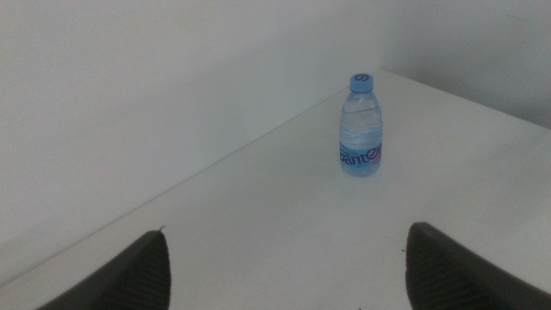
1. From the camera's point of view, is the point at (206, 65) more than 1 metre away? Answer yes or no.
No.
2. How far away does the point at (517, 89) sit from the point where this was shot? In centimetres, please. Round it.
Depth: 81 centimetres.
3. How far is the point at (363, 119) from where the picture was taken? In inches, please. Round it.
The depth is 21 inches.
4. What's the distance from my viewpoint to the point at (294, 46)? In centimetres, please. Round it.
Maybe 68 centimetres.
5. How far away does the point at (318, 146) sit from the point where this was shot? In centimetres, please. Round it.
Roughly 69 centimetres from the viewpoint.
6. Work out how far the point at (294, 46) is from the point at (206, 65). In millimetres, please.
They're about 173 millimetres apart.
